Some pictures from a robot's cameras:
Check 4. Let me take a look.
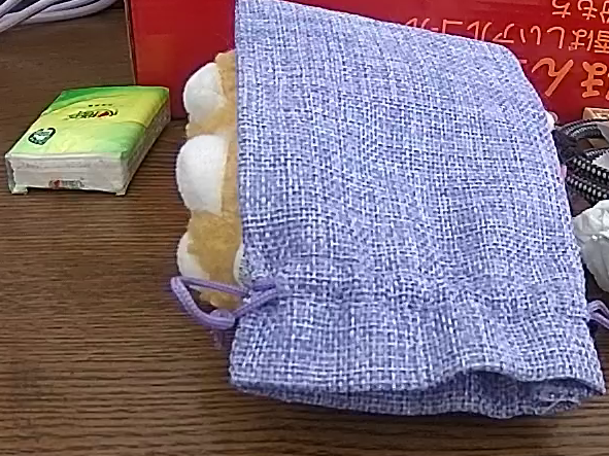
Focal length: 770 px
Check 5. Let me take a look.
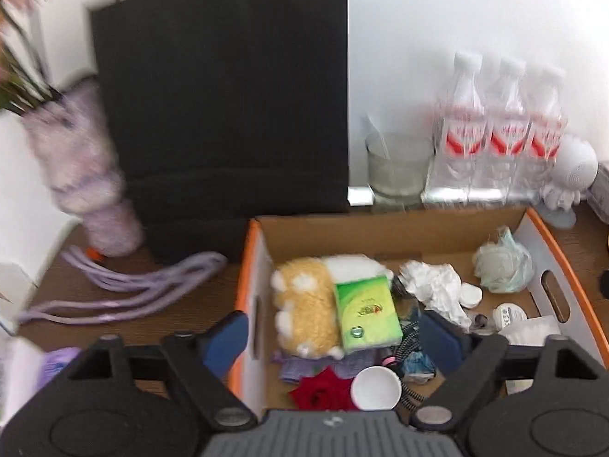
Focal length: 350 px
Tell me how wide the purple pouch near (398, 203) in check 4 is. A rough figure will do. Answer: 10cm.
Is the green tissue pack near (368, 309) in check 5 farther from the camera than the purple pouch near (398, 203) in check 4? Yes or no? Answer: Yes.
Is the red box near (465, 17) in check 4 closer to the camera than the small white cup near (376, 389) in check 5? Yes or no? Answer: No.
